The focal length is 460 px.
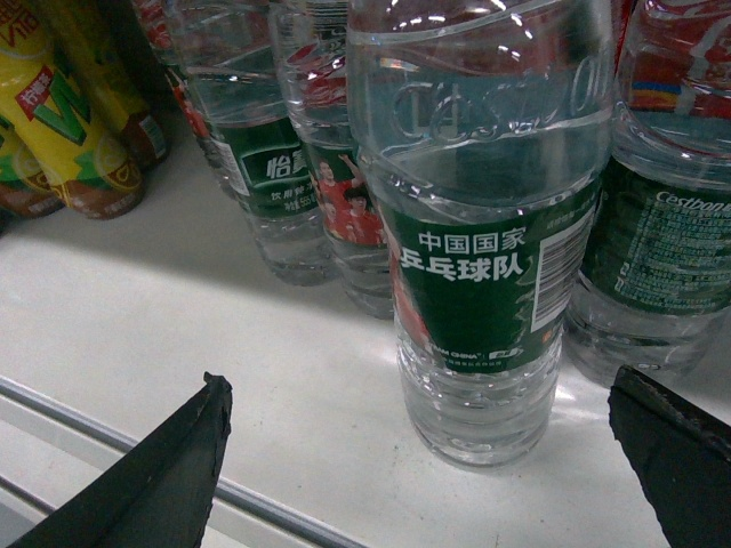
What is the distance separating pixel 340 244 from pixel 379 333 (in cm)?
6.1

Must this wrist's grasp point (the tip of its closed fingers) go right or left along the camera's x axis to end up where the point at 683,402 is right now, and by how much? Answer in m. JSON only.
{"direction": "right", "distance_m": 0.050}

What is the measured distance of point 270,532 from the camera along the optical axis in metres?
0.202

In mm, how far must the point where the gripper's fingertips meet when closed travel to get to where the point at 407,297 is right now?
29

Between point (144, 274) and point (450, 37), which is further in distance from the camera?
point (144, 274)

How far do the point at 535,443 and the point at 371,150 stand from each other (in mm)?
157

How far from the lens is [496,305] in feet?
0.360

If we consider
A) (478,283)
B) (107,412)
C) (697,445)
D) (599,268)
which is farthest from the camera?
(107,412)

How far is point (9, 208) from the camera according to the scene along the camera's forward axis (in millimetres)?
396

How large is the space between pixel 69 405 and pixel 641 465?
11.45 inches

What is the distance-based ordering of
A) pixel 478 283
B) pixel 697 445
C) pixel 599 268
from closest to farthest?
1. pixel 697 445
2. pixel 478 283
3. pixel 599 268

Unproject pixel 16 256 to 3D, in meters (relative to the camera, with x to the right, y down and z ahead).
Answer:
(-0.297, -0.024, 0.373)

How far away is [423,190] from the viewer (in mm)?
96

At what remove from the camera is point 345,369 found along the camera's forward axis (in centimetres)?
25.0

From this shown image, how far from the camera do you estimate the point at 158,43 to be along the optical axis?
28.7 centimetres

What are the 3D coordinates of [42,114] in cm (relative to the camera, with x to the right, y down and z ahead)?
(-23.5, -12.1, 31.8)

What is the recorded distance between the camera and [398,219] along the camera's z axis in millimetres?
102

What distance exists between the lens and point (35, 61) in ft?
0.981

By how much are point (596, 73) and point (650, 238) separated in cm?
8.0

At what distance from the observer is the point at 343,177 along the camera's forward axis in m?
0.194

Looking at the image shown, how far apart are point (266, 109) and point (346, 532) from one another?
0.192 m

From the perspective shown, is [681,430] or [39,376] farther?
[39,376]

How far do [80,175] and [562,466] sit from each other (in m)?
0.386

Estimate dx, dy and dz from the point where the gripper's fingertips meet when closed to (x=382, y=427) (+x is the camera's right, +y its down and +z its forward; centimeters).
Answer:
(-0.6, 4.7, 12.3)

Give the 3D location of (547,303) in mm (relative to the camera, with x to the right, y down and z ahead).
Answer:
(44, 5, 117)

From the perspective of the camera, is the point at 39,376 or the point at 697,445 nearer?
the point at 697,445

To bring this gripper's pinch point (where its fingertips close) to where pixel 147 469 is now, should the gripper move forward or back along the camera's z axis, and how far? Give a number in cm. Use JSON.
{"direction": "back", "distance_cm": 3.0}
